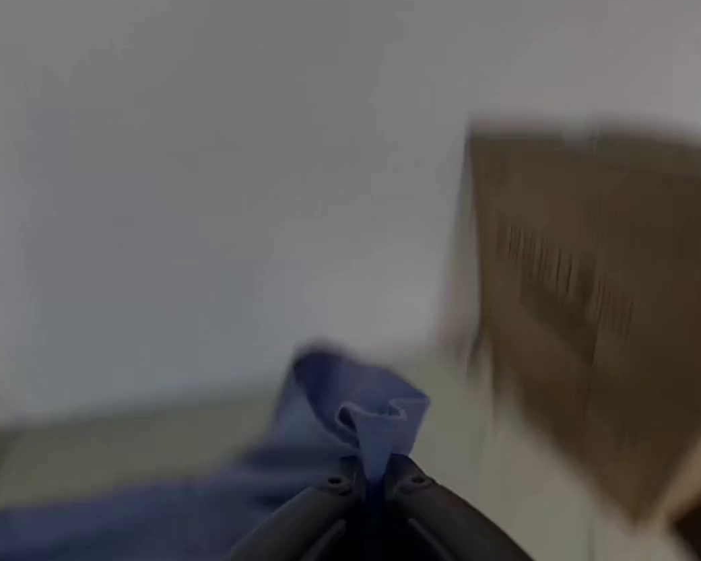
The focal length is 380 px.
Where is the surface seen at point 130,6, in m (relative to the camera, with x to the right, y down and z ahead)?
(-0.415, -0.516, 0.523)

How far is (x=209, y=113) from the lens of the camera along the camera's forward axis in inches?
24.64

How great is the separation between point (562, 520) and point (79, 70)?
1121 millimetres

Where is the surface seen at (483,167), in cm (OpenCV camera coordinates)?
(25.2, -21.9, 68.2)

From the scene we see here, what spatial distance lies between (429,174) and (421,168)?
22 millimetres

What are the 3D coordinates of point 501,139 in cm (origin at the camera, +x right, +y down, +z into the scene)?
(25.4, -24.4, 59.2)

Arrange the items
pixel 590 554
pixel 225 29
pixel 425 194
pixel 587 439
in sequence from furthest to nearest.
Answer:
pixel 425 194, pixel 225 29, pixel 587 439, pixel 590 554

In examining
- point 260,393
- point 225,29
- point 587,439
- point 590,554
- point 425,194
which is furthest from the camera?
point 260,393

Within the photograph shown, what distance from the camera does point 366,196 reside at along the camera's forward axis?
0.721 meters

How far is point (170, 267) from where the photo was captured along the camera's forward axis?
724mm

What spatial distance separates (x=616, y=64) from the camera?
653mm

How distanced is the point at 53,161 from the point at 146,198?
23.2 centimetres

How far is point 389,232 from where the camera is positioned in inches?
29.66

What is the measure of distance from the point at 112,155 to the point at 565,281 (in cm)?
80.9

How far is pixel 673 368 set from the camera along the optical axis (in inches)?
11.46

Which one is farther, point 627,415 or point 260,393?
point 260,393

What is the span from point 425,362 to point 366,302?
0.201 metres

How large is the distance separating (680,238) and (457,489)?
1.533 ft

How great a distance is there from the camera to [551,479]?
0.490m

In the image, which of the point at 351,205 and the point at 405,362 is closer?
the point at 351,205

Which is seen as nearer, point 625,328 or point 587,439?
point 625,328

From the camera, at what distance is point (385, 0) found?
1.919ft

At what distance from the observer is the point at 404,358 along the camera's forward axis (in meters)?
0.876
